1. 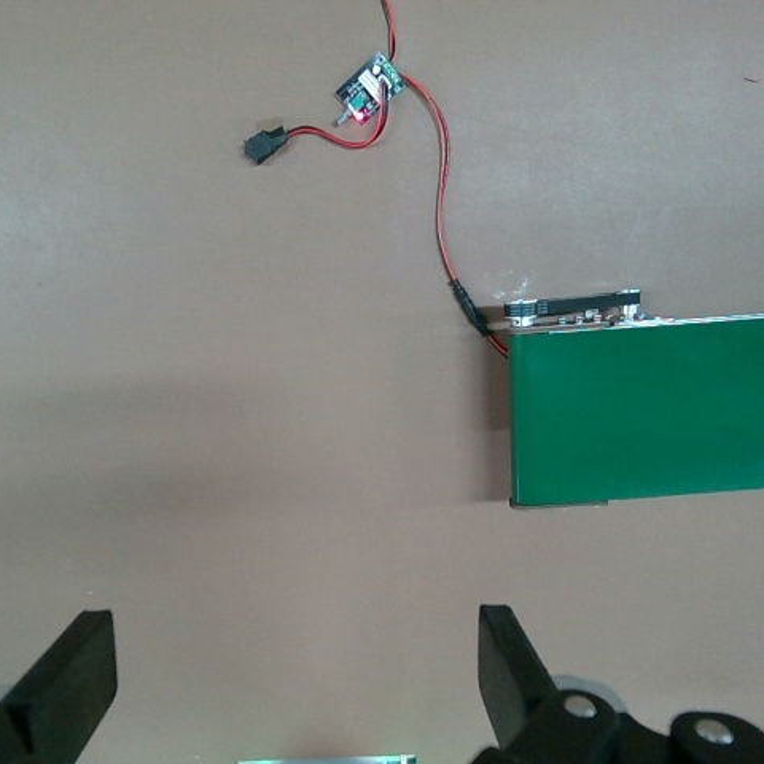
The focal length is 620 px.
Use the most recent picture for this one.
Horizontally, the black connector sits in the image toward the left.
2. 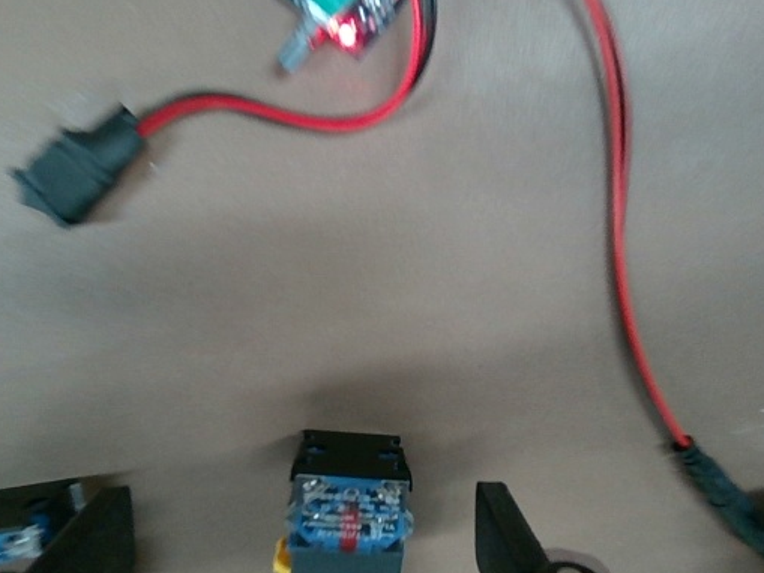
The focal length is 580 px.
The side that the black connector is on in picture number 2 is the left.
